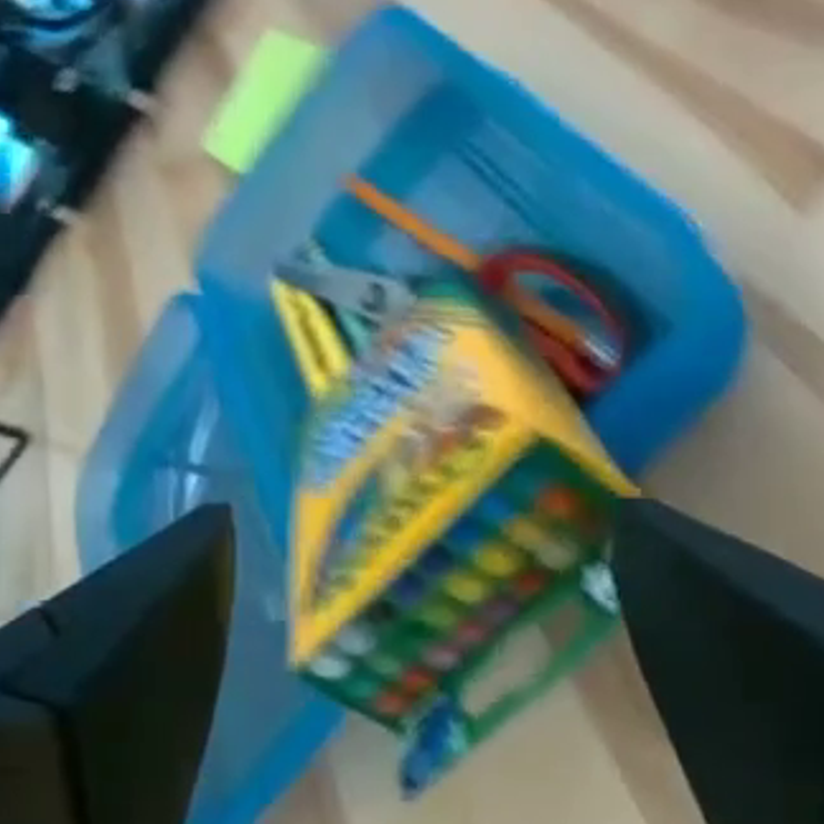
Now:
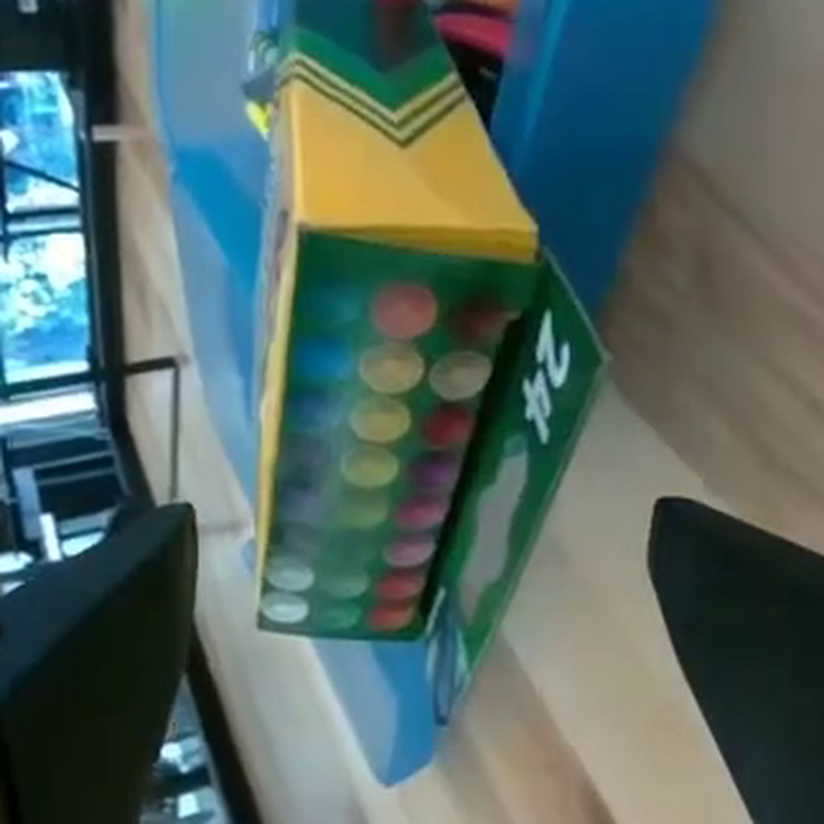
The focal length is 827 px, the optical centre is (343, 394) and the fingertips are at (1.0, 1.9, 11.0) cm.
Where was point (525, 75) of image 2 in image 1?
[607, 406]
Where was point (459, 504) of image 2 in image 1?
[496, 635]
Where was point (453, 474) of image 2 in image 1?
[508, 613]
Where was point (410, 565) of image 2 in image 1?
[435, 667]
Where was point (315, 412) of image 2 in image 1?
[462, 535]
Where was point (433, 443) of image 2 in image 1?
[515, 588]
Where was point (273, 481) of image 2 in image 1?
[395, 569]
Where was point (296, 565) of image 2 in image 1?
[364, 633]
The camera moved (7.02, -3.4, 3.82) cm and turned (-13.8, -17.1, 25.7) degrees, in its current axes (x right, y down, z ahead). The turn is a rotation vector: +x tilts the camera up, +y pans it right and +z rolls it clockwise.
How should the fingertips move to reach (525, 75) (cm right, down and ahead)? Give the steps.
Match in image 1: (607, 406)
Lens distortion: small
With the camera's turn undone = (607, 406) rotated by (13.8, 17.1, -25.7) degrees = (854, -11)
Disparity in x = 854 − 525 = 329 px
Pixels from centre = 854 − 343 = 511 px
Depth = (focal length × move right − pixels from centre × move ahead) ÷ disparity = (827 × 7.02 − 511 × 3.82) ÷ 329 = (5805.54 − 1952.02) ÷ 329 = 3853.52 ÷ 329 = 11.7 cm
Right of the camera = (x − centre x) × depth ÷ focal length = (525 − 343) × 11.7 ÷ 827 = 2.6 cm
Down from the camera = (y − centre y) × depth ÷ focal length = (75 − 394) × 11.7 ÷ 827 = -4.5 cm
Offset = (right, down, depth) − fingertips = (2.6, -4.5, 11.7) − (1.0, 1.9, 11.0) = (1.6, -6.4, 0.7) cm
If I closed now, would that point be between the fingertips? no
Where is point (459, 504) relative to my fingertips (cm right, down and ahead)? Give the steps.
Match in image 1: (496, 635)
Lens distortion: small
With the camera's turn undone = (496, 635) rotated by (13.8, 17.1, -25.7) degrees = (815, 295)
Disparity in x = 815 − 459 = 356 px
Pixels from centre = 815 − 343 = 472 px
Depth = (focal length × move right − pixels from centre × move ahead) ÷ disparity = (827 × 7.02 − 472 × 3.82) ÷ 356 = (5805.54 − 1803.04) ÷ 356 = 4002.5 ÷ 356 = 11.2 cm
Right of the camera = (x − centre x) × depth ÷ focal length = (459 − 343) × 11.2 ÷ 827 = 1.6 cm
Down from the camera = (y − centre y) × depth ÷ focal length = (504 − 394) × 11.2 ÷ 827 = 1.5 cm
Offset = (right, down, depth) − fingertips = (1.6, 1.5, 11.2) − (1.0, 1.9, 11.0) = (0.6, -0.4, 0.2) cm
If I closed now, would that point be between the fingertips? yes
